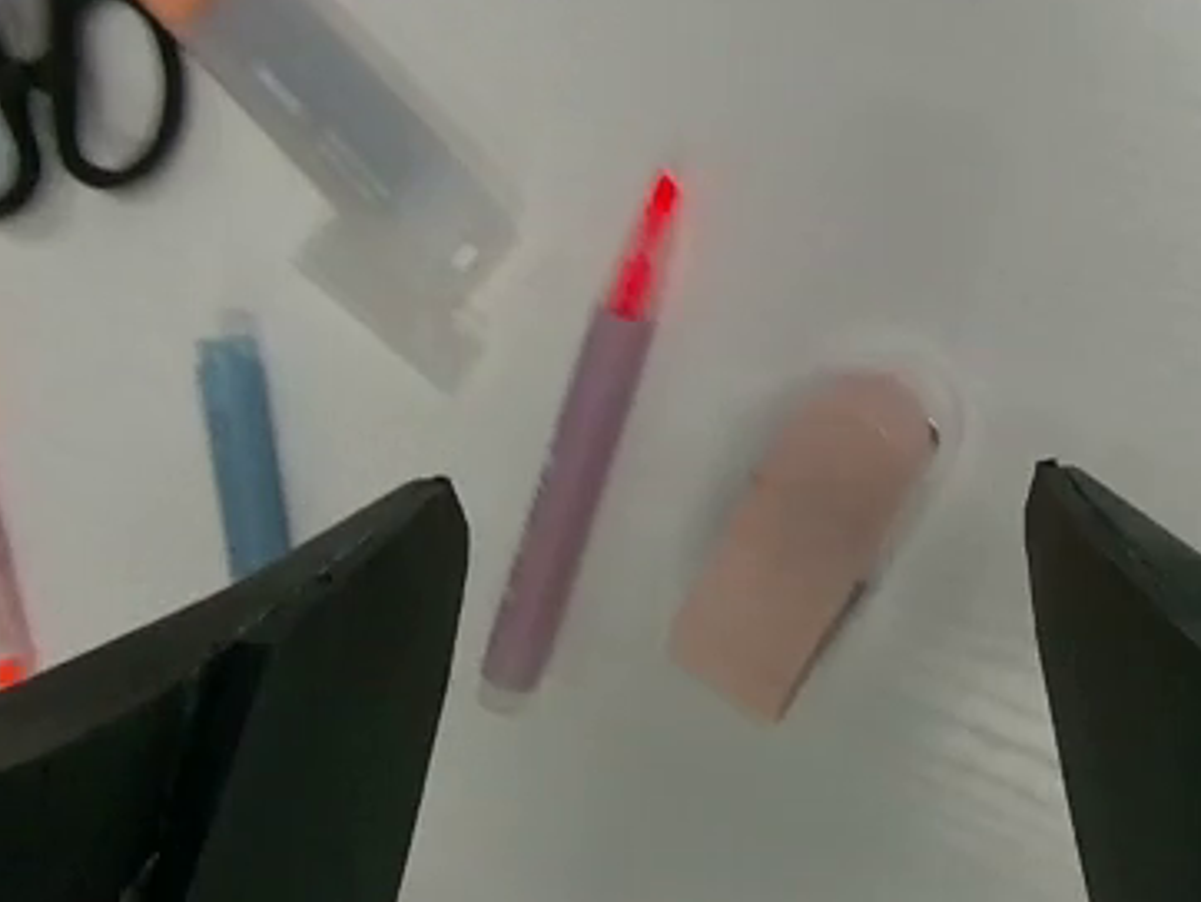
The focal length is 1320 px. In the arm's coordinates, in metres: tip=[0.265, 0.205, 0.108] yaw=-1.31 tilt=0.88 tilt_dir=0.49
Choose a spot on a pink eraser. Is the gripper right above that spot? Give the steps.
Pink eraser: pixel (807, 535)
Spot straight below the gripper: (844, 449)
Gap right in the image ≈ -0.007 m
Gap up in the image ≈ -0.014 m
Image right, in the arm's axes = (cos(yaw), sin(yaw)) = (cos(-1.31), sin(-1.31)) = (0.258, -0.966)
Image up, in the arm's axes = (-sin(yaw), cos(yaw)) = (0.966, 0.258)
Move = gap right × image right + gap up × image up = -0.007 × (0.258, -0.966) + (-0.014) × (0.966, 0.258) = (-0.015, 0.003) m
Target = tip + move = (0.265, 0.205) + (-0.015, 0.003) = (0.250, 0.208) m
Distance to move = √((-0.015)² + 0.003²) = 0.015 m
Lined up (within 0.02 m)? 0.015 < 0.02, so yes
